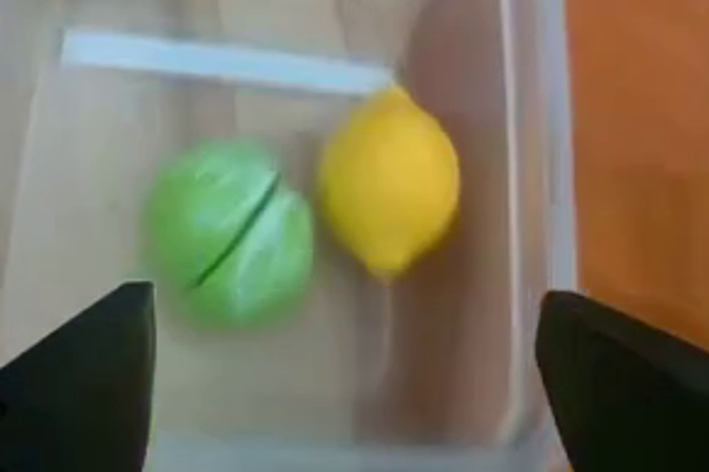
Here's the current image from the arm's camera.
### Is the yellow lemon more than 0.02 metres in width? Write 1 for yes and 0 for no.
1

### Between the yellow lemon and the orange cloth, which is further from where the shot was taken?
orange cloth

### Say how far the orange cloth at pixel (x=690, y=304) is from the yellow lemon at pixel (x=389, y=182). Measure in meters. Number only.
0.119

